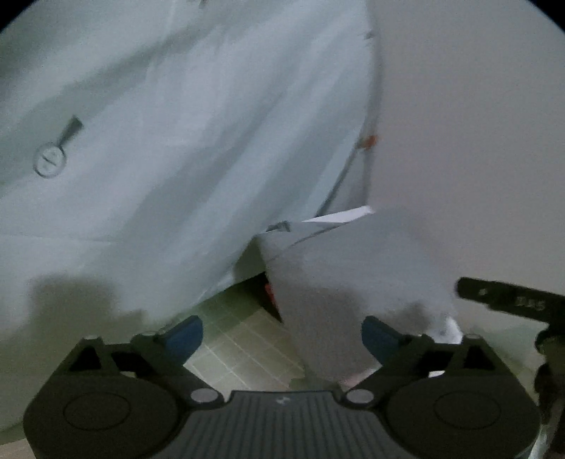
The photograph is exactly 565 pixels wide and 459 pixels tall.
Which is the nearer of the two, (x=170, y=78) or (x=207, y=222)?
(x=170, y=78)

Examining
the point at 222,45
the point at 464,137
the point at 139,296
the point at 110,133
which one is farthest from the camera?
the point at 464,137

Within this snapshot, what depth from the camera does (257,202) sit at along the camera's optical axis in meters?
0.363

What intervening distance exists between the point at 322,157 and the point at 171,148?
0.257 m

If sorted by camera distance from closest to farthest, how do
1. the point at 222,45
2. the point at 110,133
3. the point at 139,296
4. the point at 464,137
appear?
the point at 110,133 < the point at 222,45 < the point at 139,296 < the point at 464,137

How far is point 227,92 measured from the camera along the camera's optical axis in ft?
0.812

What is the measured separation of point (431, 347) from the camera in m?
0.083

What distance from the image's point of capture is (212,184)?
11.64 inches

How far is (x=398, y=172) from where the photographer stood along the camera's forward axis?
0.454m

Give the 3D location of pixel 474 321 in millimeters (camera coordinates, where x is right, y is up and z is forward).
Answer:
(409, -134, 440)

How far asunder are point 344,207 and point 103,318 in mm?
480

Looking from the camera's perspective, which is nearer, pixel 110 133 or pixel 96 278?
pixel 110 133

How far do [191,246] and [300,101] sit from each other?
248 mm

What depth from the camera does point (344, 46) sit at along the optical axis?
312mm

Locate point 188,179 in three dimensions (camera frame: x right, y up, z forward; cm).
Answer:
(-10.3, 8.6, 26.8)

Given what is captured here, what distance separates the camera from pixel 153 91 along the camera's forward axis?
19.1 cm

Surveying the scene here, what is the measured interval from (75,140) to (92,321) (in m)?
0.210

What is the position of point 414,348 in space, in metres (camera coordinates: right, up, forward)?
(0.048, -0.033, 0.083)

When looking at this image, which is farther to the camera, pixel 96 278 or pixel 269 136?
pixel 269 136

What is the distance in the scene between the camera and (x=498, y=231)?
0.352m

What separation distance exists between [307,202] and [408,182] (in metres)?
0.203

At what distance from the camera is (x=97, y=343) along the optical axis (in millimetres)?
79

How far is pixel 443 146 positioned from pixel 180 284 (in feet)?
1.581
